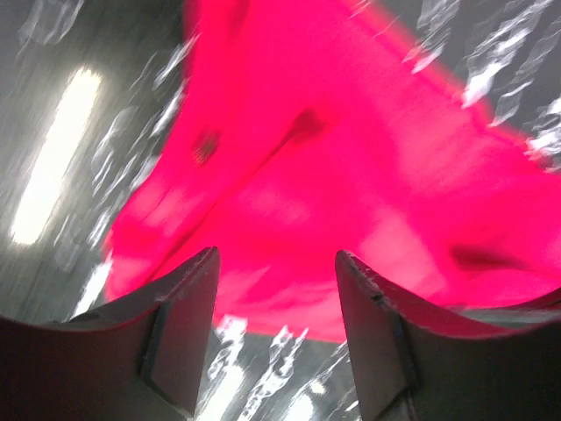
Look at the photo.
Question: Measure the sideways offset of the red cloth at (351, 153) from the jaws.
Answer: Taken left-right from the claw, the red cloth at (351, 153) is located 1.9 in right.

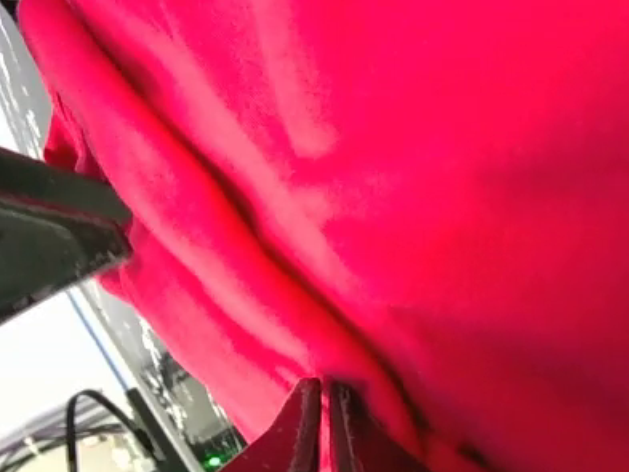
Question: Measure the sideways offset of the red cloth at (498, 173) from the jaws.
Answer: Taken left-right from the claw, the red cloth at (498, 173) is located 0.8 in right.

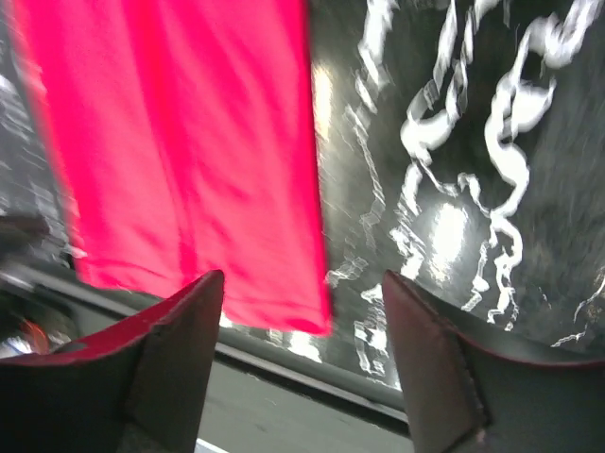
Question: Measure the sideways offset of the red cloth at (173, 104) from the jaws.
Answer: Taken left-right from the claw, the red cloth at (173, 104) is located 3.4 in left.

